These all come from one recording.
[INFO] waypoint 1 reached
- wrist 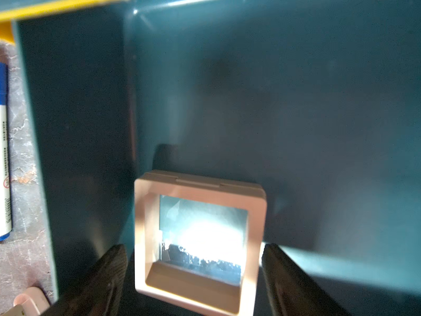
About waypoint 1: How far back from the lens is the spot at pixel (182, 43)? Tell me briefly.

0.099 m.

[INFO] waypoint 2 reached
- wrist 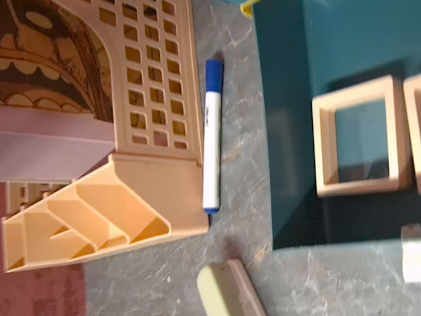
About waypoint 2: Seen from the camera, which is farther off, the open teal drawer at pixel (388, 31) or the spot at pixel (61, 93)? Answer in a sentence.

The more distant is the spot at pixel (61, 93).

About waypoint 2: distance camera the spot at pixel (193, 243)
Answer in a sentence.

The spot at pixel (193, 243) sits about 0.441 m away.

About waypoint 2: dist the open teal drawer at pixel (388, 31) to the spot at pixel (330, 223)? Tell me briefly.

Estimated: 0.140 m.

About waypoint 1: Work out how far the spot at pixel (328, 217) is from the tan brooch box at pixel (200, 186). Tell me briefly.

Straight line: 0.070 m.

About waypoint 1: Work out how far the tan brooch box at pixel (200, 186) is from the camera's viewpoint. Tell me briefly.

0.092 m.

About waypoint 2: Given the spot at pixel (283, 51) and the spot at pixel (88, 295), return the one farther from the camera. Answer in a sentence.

My answer is the spot at pixel (88, 295).

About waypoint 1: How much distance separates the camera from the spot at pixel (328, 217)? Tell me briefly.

Approximately 0.103 m.

